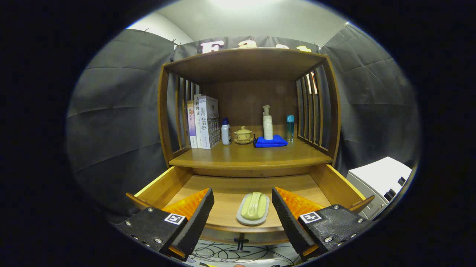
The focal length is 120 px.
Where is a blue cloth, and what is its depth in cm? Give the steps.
Position in the image: (278, 142)
Edge pixels: (256, 141), (285, 140)
Apparent size = sqrt((285 - 256)^2 + (141 - 140)^2) = 29 px
Physical size: about 12.4 cm
Depth = focal length * physical size / apparent size = 120 * 12.4 / 29 = 51.3 cm
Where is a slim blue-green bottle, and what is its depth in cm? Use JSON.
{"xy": [290, 125], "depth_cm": 53.2}
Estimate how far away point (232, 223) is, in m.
0.23
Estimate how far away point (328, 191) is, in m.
0.26
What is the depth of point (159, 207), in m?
0.23
